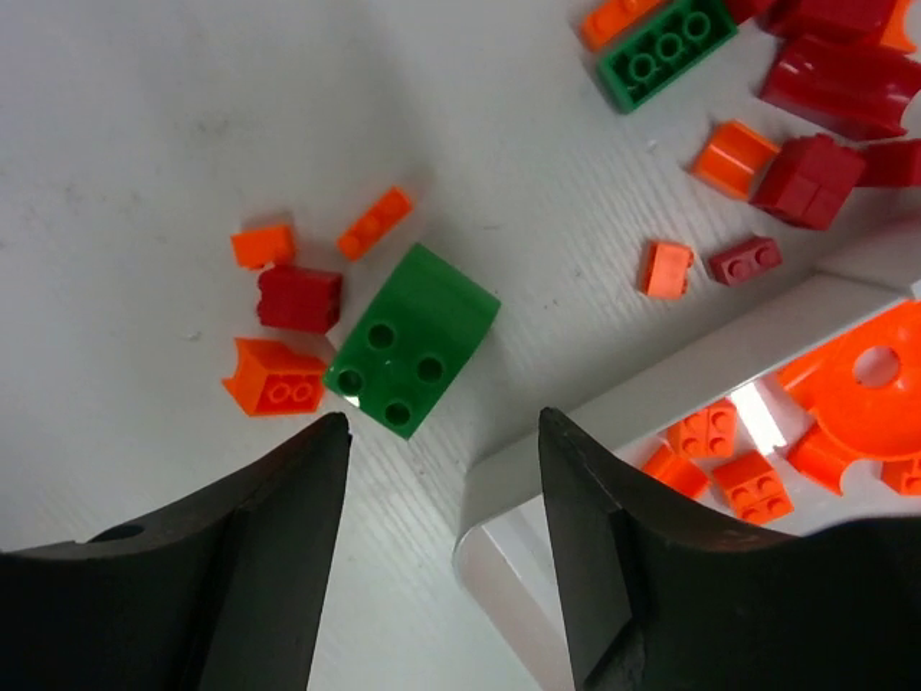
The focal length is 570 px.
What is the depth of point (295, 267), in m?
0.169
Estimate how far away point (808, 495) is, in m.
0.183
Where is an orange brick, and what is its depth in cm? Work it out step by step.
Pixel: (275, 377)
Opposite edges: (270, 417), (277, 341)
Size in the image = sqrt((277 - 270)**2 + (417 - 341)**2) = 76 px
True size ~ 2.4 cm
Distance from the camera = focal length * true size / size in the image = 570 * 2.4 / 76 = 18.0 cm
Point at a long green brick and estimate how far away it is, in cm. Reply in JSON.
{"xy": [667, 51], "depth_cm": 14.7}
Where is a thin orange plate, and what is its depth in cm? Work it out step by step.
Pixel: (374, 223)
Opposite edges: (343, 254), (405, 194)
Size in the image = sqrt((405 - 343)**2 + (254 - 194)**2) = 86 px
True size ~ 2.4 cm
Distance from the camera = focal length * true size / size in the image = 570 * 2.4 / 86 = 15.9 cm
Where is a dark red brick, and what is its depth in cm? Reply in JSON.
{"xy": [300, 298], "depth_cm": 16.2}
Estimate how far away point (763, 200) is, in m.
0.155
